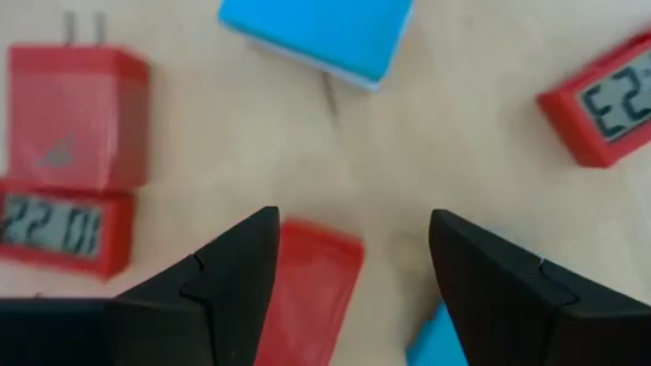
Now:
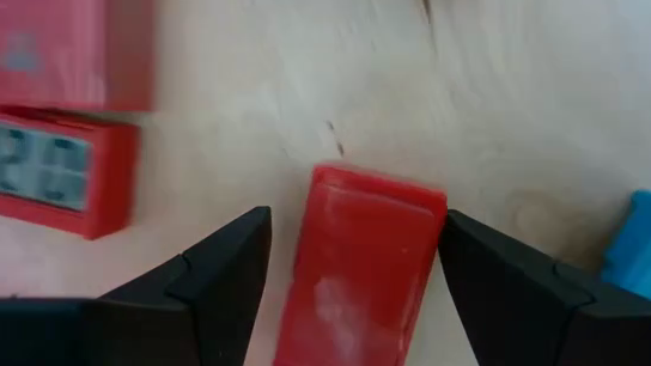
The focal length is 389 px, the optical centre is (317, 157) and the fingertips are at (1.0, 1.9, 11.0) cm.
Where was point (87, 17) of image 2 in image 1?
[107, 129]
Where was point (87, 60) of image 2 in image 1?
[107, 156]
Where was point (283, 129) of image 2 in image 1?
[239, 196]
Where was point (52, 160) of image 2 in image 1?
[70, 223]
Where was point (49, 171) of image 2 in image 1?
[68, 231]
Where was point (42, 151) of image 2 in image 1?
[63, 217]
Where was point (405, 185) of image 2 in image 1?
[334, 234]
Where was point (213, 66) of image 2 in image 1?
[190, 153]
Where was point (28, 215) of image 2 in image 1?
[50, 263]
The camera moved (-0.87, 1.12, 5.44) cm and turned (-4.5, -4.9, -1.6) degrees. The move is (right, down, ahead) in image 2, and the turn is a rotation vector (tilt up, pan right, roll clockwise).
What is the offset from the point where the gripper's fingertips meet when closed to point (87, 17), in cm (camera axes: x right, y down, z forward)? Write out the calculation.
In image 1: (107, 129)
Lens distortion: small
With the camera's turn undone = (107, 129) rotated by (4.5, 4.9, 1.6) degrees = (148, 95)
Shift in y = 95 − 17 = 78 px
Pixels from centre = 95 − 157 = -62 px
Depth = (focal length × move down − pixels from centre × move ahead) ÷ shift = (389 × 1.12 − (-62) × 5.44) ÷ 78 = (435.68 − (-337.28)) ÷ 78 = 772.96 ÷ 78 = 9.9 cm
Right of the camera = (x − centre x) × depth ÷ focal length = (87 − 317) × 9.9 ÷ 389 = -5.9 cm
Down from the camera = (y − centre y) × depth ÷ focal length = (17 − 157) × 9.9 ÷ 389 = -3.6 cm
From the fingertips = (right, down, depth) − fingertips = (-5.9, -3.6, 9.9) − (1.0, 1.9, 11.0) = (-6.9, -5.5, -1.1) cm
Would the fingertips close on that exact spot? no
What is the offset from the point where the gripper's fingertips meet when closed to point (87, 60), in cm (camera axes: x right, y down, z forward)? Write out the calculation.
In image 1: (107, 156)
Lens distortion: small
With the camera's turn undone = (107, 156) rotated by (4.5, 4.9, 1.6) degrees = (148, 121)
Shift in x = 148 − 87 = 61 px
Pixels from centre = 148 − 317 = -169 px
Depth = (focal length × move right − pixels from centre × move ahead) ÷ shift = (389 × (-0.87) − (-169) × 5.44) ÷ 61 = (-338.43 − (-919.36)) ÷ 61 = 580.93 ÷ 61 = 9.5 cm
Right of the camera = (x − centre x) × depth ÷ focal length = (87 − 317) × 9.5 ÷ 389 = -5.6 cm
Down from the camera = (y − centre y) × depth ÷ focal length = (60 − 157) × 9.5 ÷ 389 = -2.4 cm
From the fingertips = (right, down, depth) − fingertips = (-5.6, -2.4, 9.5) − (1.0, 1.9, 11.0) = (-6.6, -4.3, -1.5) cm
Would the fingertips close on that exact spot? no
